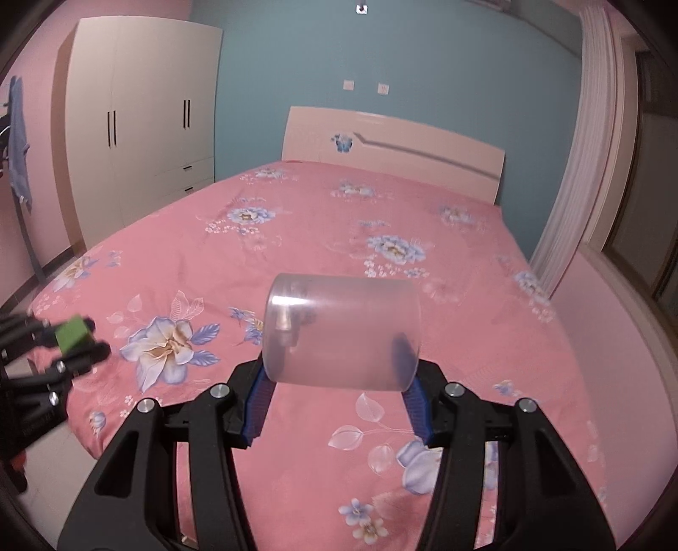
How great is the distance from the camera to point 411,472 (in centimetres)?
31.0

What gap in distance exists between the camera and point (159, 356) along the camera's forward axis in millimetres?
422

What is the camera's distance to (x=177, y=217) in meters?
0.937

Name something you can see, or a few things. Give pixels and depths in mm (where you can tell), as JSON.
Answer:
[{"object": "white wardrobe", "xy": [140, 140], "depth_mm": 1374}, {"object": "bed", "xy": [297, 237], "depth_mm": 898}, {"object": "clear plastic cup", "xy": [342, 335]}, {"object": "curtain", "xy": [572, 169]}, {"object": "green cube", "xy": [70, 334]}]

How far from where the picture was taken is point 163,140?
5.252 feet

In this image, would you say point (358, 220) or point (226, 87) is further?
point (226, 87)

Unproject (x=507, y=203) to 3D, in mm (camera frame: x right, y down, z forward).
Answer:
(1366, -591, 1691)

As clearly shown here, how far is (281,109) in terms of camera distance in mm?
1872

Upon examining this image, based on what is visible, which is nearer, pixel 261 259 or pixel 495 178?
pixel 261 259

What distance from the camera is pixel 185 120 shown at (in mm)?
1726

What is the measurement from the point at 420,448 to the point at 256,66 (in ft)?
8.901

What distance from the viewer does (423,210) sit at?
4.420 feet

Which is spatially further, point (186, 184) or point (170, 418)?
point (186, 184)

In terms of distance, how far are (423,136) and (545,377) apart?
5.811ft

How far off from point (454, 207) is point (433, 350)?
1.241m

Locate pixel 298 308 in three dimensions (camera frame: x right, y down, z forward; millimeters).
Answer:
(-13, 11, 90)

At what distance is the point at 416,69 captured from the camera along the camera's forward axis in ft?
4.641

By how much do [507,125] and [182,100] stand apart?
2666mm
